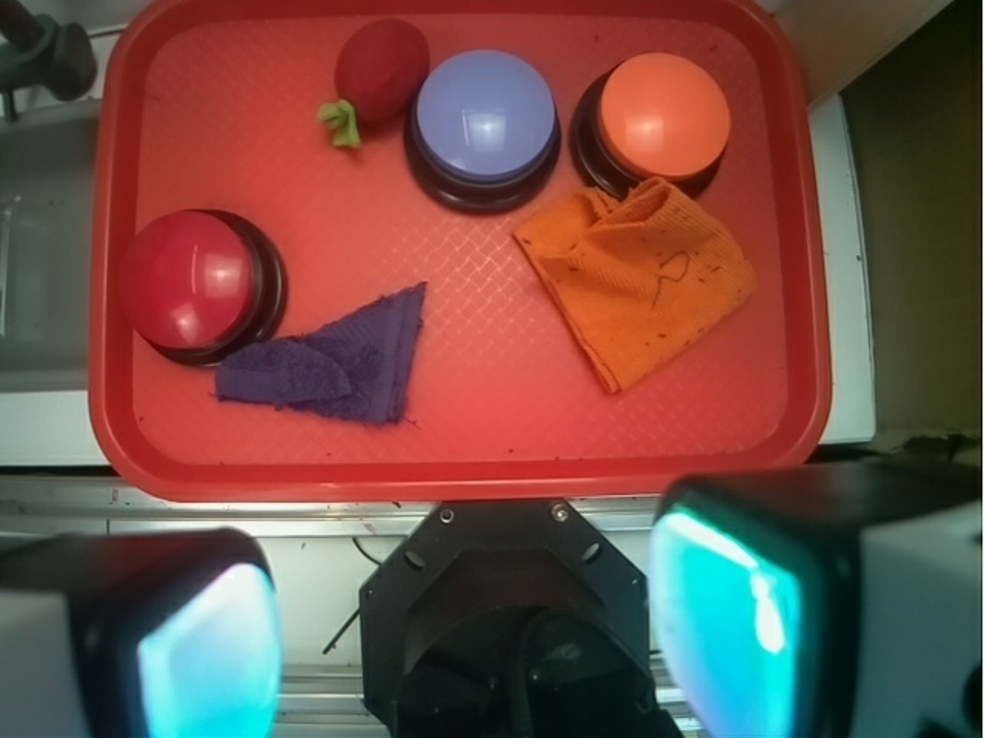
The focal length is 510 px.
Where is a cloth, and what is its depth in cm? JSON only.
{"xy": [638, 279], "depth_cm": 26.3}
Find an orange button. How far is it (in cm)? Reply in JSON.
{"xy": [664, 116], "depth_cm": 25.3}
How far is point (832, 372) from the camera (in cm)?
29.8
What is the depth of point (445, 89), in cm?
25.4
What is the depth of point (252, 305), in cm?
26.2
